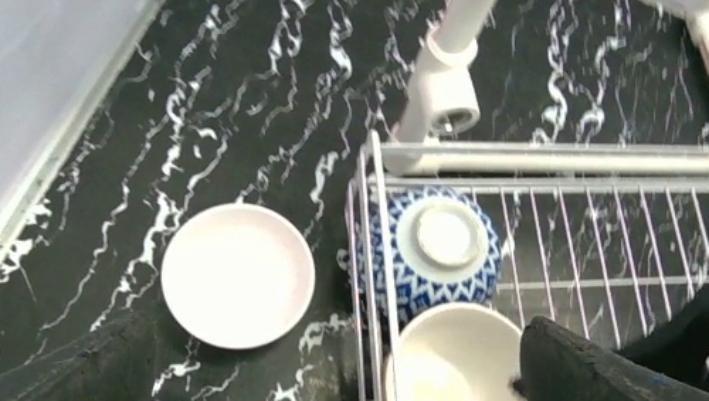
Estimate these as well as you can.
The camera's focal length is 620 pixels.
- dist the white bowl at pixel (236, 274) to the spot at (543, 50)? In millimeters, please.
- About 398 mm.
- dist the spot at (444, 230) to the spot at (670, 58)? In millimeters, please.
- About 408 mm.
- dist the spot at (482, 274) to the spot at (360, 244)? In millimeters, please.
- About 95 mm.
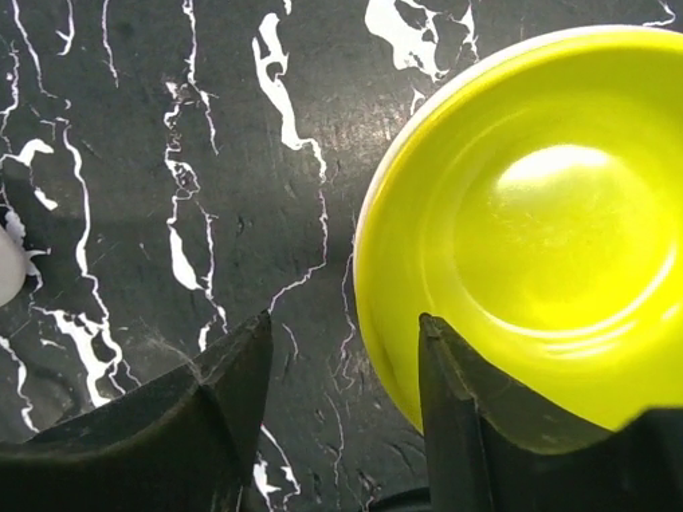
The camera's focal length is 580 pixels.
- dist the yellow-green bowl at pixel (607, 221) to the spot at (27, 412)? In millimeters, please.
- About 256 mm.
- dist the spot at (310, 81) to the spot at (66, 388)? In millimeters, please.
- About 172 mm.
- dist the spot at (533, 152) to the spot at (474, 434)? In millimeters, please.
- About 123 mm.
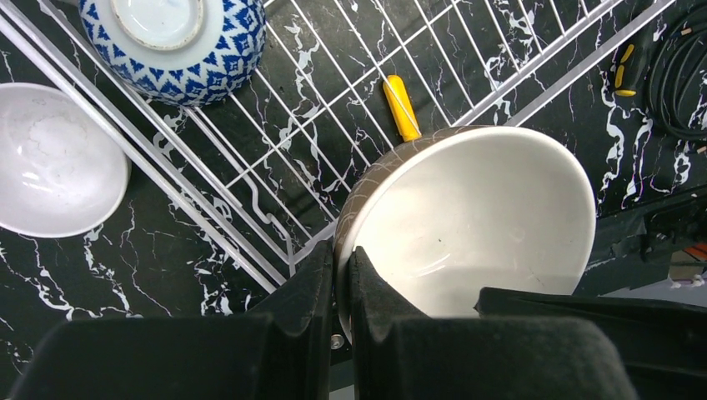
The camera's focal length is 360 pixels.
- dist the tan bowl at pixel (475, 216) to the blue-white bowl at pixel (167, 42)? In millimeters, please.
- About 195 mm.
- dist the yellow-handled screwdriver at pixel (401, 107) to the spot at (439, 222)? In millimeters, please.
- About 182 mm.
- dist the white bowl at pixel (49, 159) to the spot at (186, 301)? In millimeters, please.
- About 173 mm.
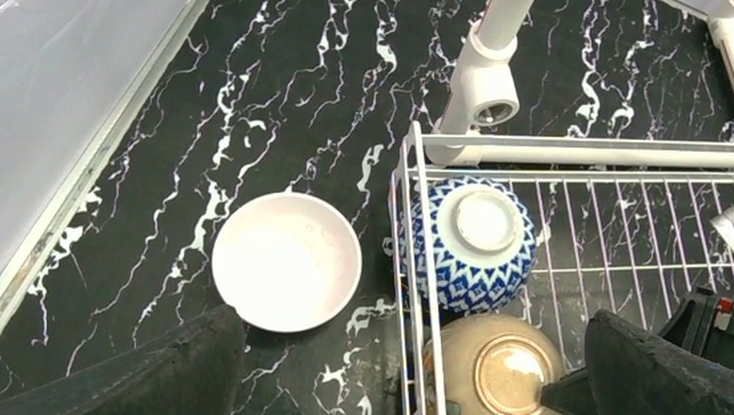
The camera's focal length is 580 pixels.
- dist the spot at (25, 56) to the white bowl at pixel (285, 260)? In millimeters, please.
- About 230 mm.
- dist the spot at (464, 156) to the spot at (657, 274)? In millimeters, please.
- About 224 mm.
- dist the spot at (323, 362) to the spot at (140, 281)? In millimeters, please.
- About 160 mm.
